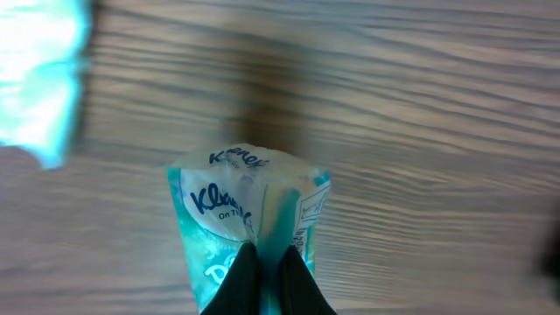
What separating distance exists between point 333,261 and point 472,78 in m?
0.13

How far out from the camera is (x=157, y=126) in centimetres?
15.0

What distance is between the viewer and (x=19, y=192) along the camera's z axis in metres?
0.16

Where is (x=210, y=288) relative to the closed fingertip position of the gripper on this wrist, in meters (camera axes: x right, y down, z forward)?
(-0.027, 0.018, 0.018)

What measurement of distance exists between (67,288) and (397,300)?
219 mm

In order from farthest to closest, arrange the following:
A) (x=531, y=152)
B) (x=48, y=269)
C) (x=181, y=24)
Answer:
1. (x=48, y=269)
2. (x=531, y=152)
3. (x=181, y=24)

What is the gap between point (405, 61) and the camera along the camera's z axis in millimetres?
139

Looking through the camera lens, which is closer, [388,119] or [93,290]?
[388,119]

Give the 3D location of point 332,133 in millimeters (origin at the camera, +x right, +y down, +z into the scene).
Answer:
(29, -12, 151)

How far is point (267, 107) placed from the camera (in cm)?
14.6

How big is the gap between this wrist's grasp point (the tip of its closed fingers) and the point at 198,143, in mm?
83

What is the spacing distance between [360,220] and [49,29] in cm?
18.5

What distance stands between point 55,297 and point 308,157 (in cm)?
19.3

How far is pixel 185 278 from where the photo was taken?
18.2 centimetres

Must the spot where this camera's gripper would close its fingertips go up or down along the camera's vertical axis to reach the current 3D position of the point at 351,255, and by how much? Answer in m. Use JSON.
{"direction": "down", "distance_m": 0.027}

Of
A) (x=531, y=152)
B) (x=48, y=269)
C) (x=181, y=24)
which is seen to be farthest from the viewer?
(x=48, y=269)

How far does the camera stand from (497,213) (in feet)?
0.55

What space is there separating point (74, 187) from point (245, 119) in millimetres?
107

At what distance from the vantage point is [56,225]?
0.17m

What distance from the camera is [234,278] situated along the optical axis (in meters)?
0.07

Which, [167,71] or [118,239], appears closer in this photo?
[167,71]

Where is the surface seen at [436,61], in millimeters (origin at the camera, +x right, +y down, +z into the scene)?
(78, -47, 139)

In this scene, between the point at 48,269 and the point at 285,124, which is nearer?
the point at 285,124

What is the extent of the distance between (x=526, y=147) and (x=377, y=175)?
81 mm

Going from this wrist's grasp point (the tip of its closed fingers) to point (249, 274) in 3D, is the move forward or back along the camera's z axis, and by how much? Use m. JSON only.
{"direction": "back", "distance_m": 0.022}

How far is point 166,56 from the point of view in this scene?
0.14m

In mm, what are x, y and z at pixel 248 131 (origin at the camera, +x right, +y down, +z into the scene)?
(-15, -13, 150)
